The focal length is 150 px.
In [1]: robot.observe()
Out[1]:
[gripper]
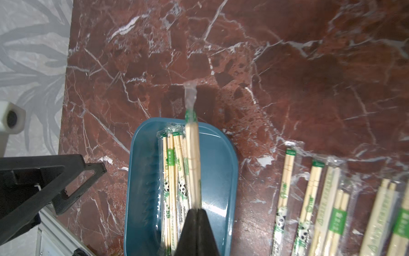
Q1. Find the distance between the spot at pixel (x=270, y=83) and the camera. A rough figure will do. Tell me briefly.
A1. 22 centimetres or so.

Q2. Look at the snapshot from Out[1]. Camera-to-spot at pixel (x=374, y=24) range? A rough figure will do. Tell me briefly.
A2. Around 18 centimetres.

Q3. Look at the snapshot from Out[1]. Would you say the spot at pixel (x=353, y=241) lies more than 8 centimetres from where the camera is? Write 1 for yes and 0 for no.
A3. 1

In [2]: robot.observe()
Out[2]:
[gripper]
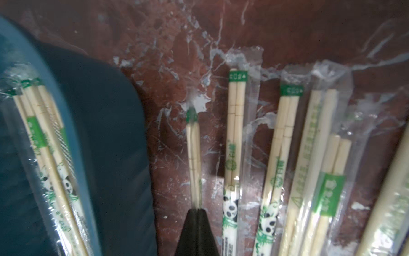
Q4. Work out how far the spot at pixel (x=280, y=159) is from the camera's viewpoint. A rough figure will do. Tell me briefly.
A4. Depth: 10 centimetres.

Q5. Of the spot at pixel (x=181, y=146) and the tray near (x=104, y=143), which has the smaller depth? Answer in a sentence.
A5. Pretty sure it's the tray near (x=104, y=143).

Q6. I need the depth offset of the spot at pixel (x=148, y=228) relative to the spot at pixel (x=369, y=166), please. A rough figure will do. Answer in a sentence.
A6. The spot at pixel (x=148, y=228) is farther by 3 centimetres.

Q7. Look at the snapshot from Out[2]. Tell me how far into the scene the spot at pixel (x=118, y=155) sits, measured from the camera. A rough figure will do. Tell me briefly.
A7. 8 centimetres, roughly.

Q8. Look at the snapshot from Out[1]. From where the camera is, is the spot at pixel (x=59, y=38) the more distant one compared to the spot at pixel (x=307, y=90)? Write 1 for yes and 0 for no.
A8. 1

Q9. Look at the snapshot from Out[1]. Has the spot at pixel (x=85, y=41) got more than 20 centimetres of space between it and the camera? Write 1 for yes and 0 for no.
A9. 1

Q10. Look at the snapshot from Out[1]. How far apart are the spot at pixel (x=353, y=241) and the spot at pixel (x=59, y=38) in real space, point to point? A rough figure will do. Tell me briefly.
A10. Close to 76 centimetres.

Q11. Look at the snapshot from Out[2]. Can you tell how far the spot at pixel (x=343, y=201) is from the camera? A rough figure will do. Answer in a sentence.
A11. I'd say 10 centimetres.

